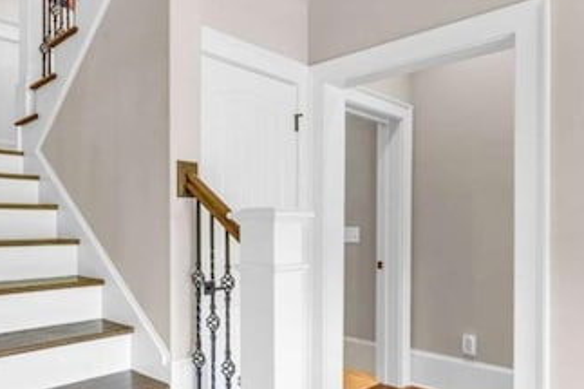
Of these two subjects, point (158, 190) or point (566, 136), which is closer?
point (158, 190)

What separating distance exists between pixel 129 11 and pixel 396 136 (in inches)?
94.5

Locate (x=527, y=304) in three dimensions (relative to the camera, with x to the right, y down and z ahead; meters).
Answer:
(0.94, 0.47, 2.34)

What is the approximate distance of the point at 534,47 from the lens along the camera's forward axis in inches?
94.3

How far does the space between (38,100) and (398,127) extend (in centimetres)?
256

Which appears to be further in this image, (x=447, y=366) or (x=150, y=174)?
(x=447, y=366)

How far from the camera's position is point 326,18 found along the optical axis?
3001mm

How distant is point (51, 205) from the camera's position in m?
2.53

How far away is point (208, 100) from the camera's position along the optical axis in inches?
95.6

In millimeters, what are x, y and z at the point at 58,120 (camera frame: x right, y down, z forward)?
(-1262, -405, 2558)

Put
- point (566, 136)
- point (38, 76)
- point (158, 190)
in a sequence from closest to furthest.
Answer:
point (158, 190) → point (566, 136) → point (38, 76)

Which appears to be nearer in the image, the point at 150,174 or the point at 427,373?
the point at 150,174

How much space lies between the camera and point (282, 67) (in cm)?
286

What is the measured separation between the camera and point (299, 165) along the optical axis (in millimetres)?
2950

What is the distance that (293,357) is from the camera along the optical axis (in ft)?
5.56

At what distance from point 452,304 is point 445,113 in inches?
54.8

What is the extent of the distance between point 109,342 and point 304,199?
143 centimetres

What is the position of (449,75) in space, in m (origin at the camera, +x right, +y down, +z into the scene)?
(1.07, -0.85, 4.05)

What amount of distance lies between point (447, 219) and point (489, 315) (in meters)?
0.72

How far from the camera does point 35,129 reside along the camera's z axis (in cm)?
274

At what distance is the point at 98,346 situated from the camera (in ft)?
6.28

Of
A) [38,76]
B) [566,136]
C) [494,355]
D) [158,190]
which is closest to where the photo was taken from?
[158,190]

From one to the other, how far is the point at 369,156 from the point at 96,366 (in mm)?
2903
